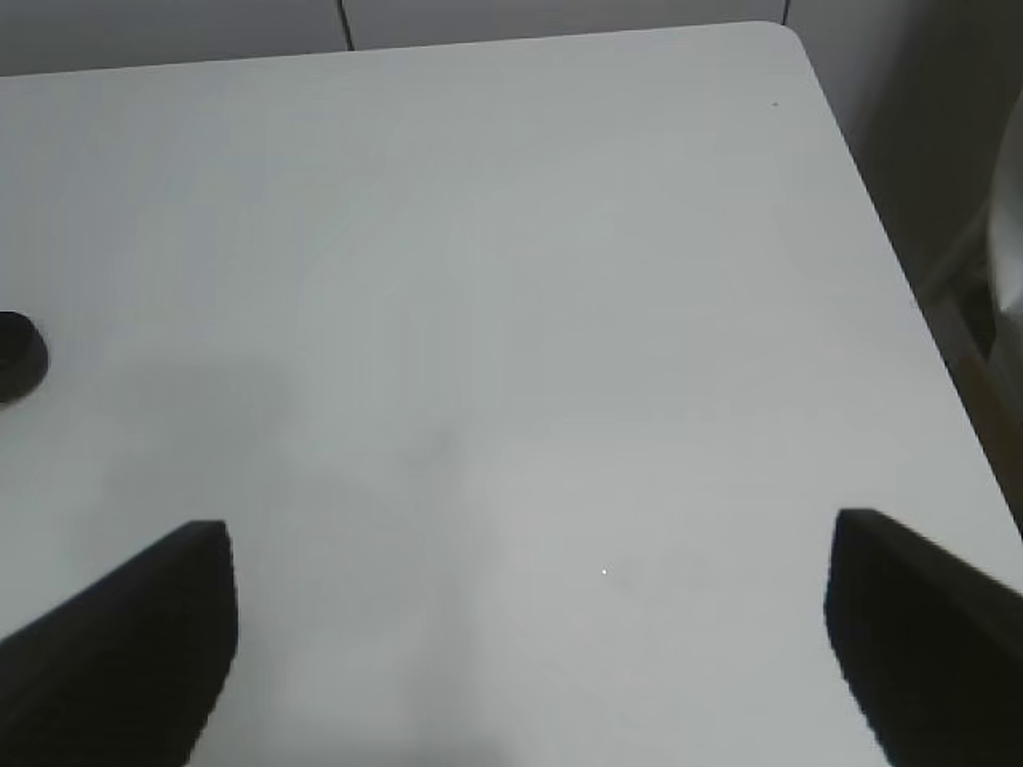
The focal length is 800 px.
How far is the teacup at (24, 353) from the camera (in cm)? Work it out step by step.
Real size ≈ 4.7 cm
Edge pixels: (24, 315), (24, 397)
Size in the image = 397 - 315 = 82 px
Depth = focal length * real size / size in the image = 800 * 4.7 / 82 = 45.9 cm
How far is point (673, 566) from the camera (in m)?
0.395
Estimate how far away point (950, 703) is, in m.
0.091
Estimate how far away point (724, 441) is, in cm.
43.2
